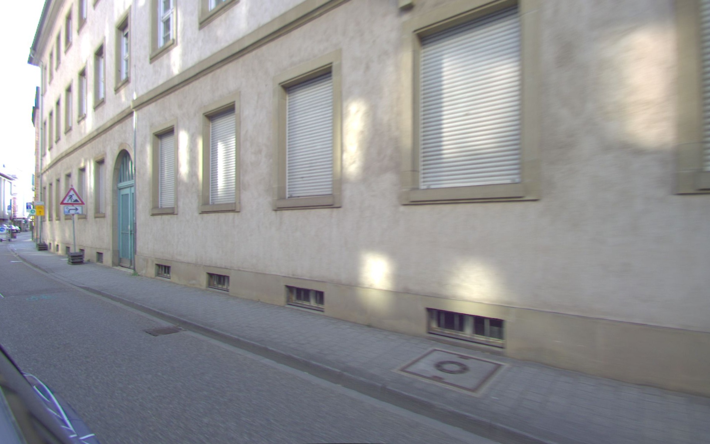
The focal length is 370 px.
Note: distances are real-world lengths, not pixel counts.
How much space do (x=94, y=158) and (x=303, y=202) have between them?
13019 mm

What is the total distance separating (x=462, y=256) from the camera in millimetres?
4407

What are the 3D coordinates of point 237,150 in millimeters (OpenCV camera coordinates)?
(-2253, -1372, 7456)

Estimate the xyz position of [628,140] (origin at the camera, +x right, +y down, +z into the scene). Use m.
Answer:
(2.59, -0.73, 3.43)

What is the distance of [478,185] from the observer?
14.7 feet

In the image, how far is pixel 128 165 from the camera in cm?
1251

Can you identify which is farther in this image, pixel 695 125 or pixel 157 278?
pixel 157 278

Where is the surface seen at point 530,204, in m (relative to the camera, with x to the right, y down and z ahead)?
(1.95, -0.17, 3.96)

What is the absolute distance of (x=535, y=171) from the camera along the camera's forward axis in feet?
12.7

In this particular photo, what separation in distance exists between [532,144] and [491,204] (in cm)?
75

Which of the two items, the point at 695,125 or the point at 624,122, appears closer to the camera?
the point at 695,125

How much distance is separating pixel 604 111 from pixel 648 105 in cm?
32

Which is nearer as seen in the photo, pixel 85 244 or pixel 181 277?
pixel 181 277

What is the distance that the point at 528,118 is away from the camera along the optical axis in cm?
400

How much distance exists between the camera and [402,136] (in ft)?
16.2

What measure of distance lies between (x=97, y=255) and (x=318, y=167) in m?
12.8

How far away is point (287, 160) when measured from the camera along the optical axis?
6728 millimetres

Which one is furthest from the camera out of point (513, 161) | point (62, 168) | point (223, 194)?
point (62, 168)

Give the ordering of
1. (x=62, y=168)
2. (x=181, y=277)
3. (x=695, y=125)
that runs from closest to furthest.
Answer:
(x=695, y=125), (x=181, y=277), (x=62, y=168)

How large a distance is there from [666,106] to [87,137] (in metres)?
18.2

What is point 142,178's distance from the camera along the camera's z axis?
10.7m

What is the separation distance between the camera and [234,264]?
298 inches

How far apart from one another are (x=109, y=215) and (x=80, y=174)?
5246 mm
